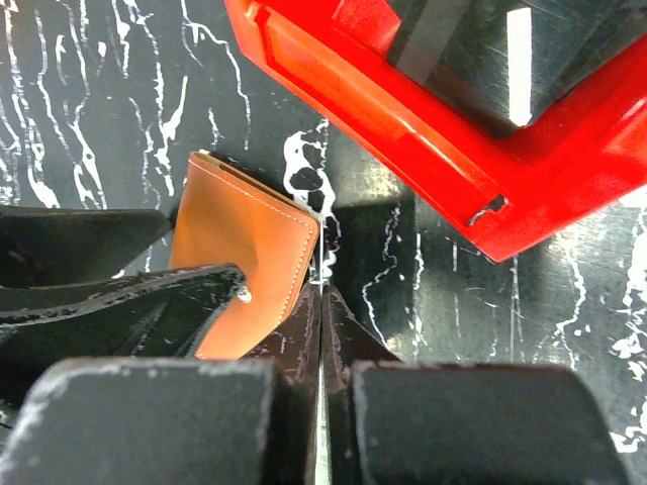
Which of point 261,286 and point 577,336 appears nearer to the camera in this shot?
point 577,336

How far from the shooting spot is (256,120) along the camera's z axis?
188 mm

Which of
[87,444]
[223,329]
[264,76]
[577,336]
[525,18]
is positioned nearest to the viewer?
[87,444]

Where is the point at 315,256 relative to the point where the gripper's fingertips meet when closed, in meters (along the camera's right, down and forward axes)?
(-0.004, -0.015, 0.041)

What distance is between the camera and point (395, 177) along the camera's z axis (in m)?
0.164

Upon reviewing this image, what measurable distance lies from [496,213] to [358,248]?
79 mm

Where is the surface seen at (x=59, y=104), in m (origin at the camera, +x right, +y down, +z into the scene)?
(-0.172, -0.091, 0.251)

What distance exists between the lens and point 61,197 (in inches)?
10.77

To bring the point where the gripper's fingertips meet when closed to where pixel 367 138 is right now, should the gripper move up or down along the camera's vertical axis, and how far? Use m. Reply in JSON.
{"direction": "up", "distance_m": 0.055}

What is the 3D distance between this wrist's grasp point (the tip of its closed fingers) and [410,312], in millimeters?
48

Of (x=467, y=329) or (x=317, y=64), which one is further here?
(x=467, y=329)

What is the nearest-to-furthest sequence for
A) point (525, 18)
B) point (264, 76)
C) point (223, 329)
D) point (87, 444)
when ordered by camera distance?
1. point (87, 444)
2. point (525, 18)
3. point (264, 76)
4. point (223, 329)

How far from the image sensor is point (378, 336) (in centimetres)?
18.6

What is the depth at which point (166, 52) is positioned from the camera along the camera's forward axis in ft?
0.662

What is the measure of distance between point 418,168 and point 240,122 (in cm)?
10.6

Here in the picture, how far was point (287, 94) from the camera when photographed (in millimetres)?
177

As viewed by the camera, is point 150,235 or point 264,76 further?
point 150,235

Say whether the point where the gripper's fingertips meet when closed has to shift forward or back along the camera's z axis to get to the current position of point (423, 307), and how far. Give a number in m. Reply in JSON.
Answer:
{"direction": "forward", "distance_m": 0.023}

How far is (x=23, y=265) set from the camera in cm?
18.7

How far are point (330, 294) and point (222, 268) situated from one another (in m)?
0.055

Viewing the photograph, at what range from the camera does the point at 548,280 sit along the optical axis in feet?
0.482

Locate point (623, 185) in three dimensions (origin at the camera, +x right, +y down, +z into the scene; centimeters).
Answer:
(5.3, -1.1, 7.0)

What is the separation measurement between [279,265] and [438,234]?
7.2cm

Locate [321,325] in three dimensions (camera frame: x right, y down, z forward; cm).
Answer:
(-0.1, 2.1, 10.5)

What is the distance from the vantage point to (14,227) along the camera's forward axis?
7.06 inches

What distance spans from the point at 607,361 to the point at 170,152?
0.735 ft

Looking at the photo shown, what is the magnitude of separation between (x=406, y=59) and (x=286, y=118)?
0.206 feet
